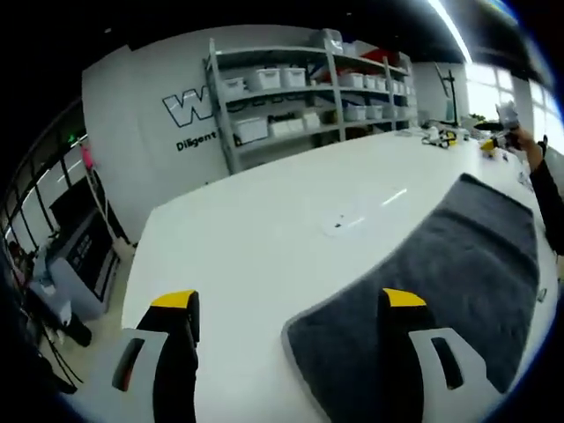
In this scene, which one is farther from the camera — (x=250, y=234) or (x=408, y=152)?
(x=408, y=152)

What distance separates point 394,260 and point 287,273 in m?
0.169

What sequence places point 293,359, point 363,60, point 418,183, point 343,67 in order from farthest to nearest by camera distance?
point 343,67
point 363,60
point 418,183
point 293,359

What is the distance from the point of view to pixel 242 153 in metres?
2.360

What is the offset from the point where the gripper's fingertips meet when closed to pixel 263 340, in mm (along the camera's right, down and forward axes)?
(-23, 107, 62)

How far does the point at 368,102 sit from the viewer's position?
125.65 inches

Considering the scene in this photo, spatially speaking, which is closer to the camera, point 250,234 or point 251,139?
point 250,234

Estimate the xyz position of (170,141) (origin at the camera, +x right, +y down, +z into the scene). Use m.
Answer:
(-1.419, -0.858, 1.890)

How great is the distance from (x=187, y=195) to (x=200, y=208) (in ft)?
0.710

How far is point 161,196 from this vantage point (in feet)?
6.646

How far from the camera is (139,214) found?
6.189ft

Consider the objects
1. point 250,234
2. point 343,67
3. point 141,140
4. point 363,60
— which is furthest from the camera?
point 343,67

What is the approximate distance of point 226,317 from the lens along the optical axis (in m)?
0.222

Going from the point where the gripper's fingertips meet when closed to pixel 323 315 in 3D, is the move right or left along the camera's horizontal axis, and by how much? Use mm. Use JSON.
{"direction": "right", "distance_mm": 50}

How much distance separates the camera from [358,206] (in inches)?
16.03

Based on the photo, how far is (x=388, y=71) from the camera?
2.346m

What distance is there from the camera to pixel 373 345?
147mm

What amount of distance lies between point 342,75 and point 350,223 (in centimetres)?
297.4

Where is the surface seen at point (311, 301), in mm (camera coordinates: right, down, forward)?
(35, 121, 227)

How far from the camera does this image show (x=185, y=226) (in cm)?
47.8

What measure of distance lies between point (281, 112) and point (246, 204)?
2.425 meters

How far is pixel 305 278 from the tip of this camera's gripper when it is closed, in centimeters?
15.3

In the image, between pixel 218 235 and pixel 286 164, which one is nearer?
pixel 218 235

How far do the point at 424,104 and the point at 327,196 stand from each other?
233.84 inches

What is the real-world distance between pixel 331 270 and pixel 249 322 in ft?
0.463

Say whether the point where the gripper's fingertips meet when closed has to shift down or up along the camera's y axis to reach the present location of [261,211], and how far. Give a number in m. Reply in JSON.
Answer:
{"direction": "up", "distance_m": 0.047}

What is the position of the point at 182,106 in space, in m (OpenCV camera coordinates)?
(-1.272, -1.300, 1.808)
